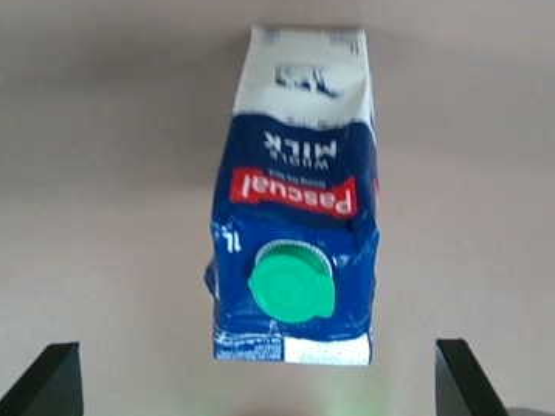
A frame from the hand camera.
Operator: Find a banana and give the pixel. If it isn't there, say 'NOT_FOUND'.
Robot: NOT_FOUND
Operator: At which pixel can you see the milk, and how far away, in cm? If it isn't there, say 'NOT_FOUND'.
Robot: x=295, y=221, 25.0 centimetres
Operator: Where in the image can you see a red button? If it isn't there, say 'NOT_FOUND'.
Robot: NOT_FOUND
